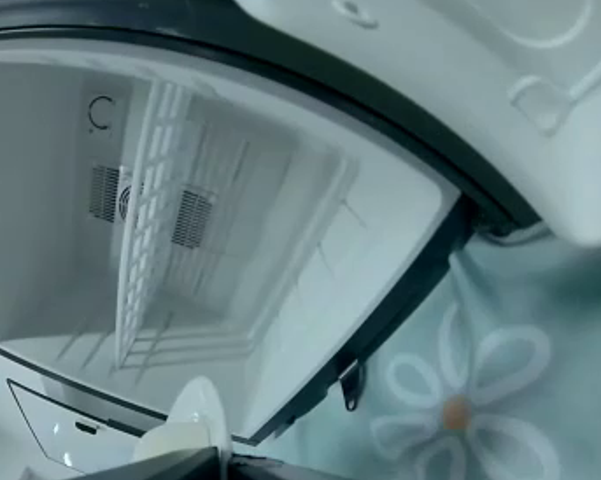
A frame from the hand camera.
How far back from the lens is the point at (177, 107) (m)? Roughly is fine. Approximately 0.22 m.
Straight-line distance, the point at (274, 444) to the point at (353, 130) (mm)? Approximately 388 mm.
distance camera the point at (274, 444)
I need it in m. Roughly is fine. Approximately 0.31 m.
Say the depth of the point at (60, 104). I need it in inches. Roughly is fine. Approximately 10 in.
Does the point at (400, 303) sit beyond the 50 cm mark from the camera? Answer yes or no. No.
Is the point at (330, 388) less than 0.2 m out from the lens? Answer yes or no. No.
